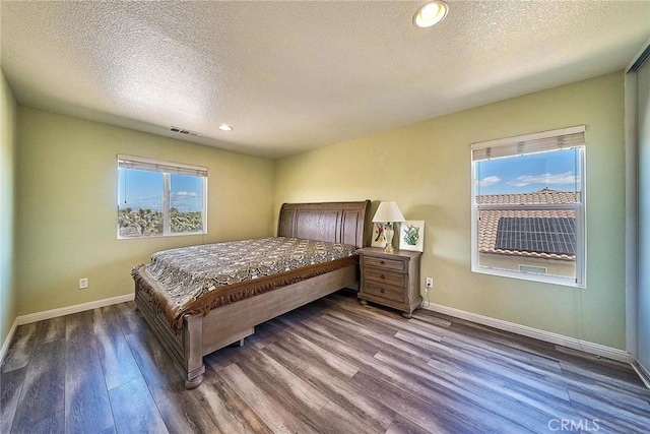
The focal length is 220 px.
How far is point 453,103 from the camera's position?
8.12ft

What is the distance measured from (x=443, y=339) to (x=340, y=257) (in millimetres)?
1466

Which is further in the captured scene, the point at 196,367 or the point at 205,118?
the point at 205,118

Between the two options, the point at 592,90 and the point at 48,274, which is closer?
the point at 592,90

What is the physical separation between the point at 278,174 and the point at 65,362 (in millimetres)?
3950

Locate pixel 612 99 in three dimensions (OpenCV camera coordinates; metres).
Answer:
(2.48, -1.01, 1.93)

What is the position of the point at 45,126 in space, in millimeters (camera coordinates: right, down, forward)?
(-3262, -1054, 2611)

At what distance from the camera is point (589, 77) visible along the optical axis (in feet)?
6.57

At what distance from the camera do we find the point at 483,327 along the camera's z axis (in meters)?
2.42

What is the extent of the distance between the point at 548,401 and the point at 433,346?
0.78 m

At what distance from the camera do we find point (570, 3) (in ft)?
4.27

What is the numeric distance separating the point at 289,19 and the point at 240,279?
197cm

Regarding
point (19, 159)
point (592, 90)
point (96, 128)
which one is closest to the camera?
point (592, 90)

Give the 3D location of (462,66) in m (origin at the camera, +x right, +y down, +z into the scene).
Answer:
(1.14, -1.24, 1.85)

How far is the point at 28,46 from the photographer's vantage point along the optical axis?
161 cm

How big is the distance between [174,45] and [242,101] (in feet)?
2.72

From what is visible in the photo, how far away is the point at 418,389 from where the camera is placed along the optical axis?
1.59 meters

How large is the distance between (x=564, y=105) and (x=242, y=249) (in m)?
3.81

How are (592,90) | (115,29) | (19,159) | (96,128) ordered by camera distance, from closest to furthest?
(115,29) → (592,90) → (19,159) → (96,128)

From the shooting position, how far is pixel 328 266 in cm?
290

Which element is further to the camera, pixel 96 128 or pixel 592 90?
pixel 96 128

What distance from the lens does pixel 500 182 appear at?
2473 millimetres

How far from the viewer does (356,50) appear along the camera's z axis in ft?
5.47
